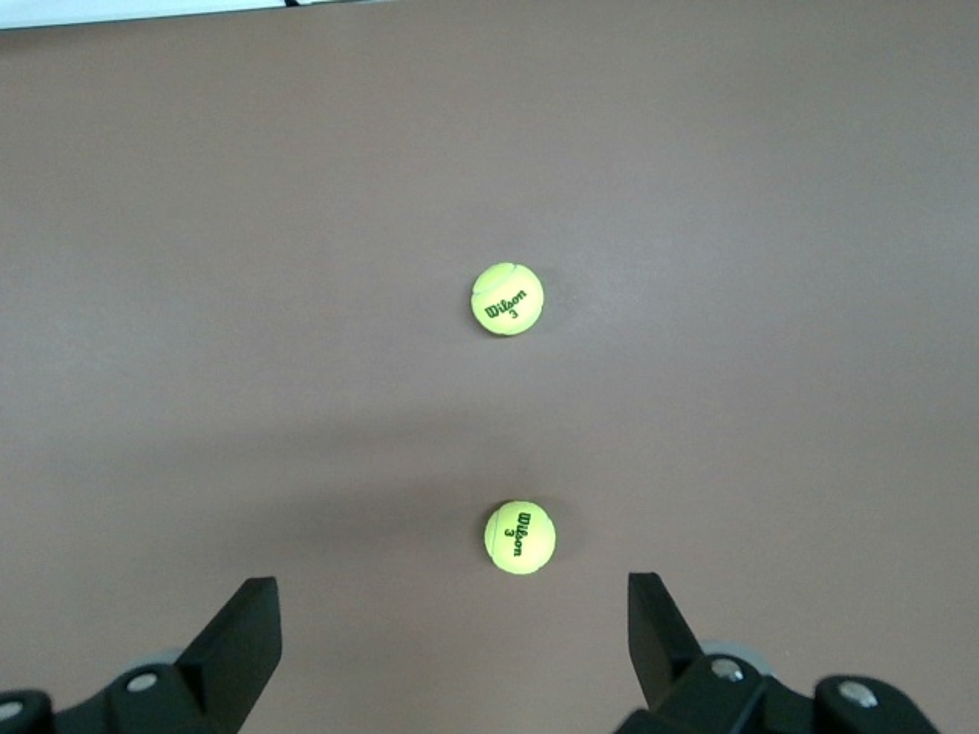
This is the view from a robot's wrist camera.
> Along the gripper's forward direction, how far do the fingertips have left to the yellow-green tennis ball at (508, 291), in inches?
15.2 in
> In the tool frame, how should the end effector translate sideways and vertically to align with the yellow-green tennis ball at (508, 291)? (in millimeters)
28 mm right, 86 mm up
